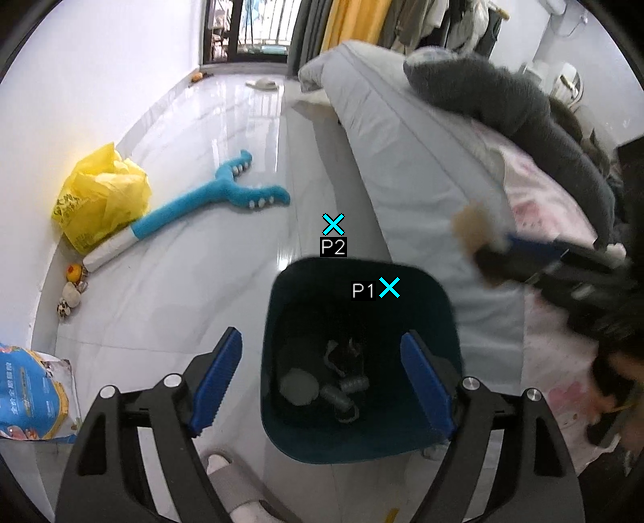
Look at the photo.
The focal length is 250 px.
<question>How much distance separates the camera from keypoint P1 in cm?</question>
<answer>33.0</answer>
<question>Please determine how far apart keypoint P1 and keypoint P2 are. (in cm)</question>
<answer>39.8</answer>
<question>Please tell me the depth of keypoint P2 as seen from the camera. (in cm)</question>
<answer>69.5</answer>
